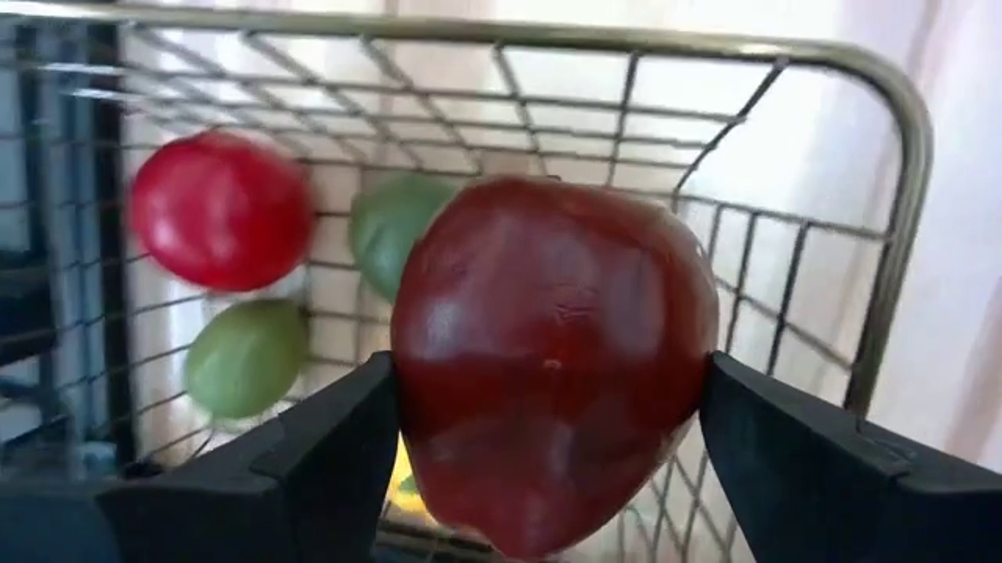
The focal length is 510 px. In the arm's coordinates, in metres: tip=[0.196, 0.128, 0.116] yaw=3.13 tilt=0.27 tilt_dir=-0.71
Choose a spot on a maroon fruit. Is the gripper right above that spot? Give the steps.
Maroon fruit: pixel (547, 352)
Spot straight below the gripper: (552, 374)
Error right in the picture ≈ 0.002 m
Error up in the picture ≈ 0.011 m
Picture right, in the arm's axes = (cos(yaw), sin(yaw)) = (cos(3.13), sin(3.13)) = (-1.000, 0.012)
Picture up, in the arm's axes = (-sin(yaw), cos(yaw)) = (-0.012, -1.000)
Move = error right * picture right + error up * picture up = 0.002 * (-1.000, 0.012) + 0.011 * (-0.012, -1.000) = (-0.002, -0.011) m
New position = tip + move = (0.196, 0.128) + (-0.002, -0.011) = (0.194, 0.117) m
Distance to move = sqrt((-0.002)^2 + (-0.011)^2) = 0.011 m
Lined up (within 0.02 m)? 0.011 < 0.02, so yes
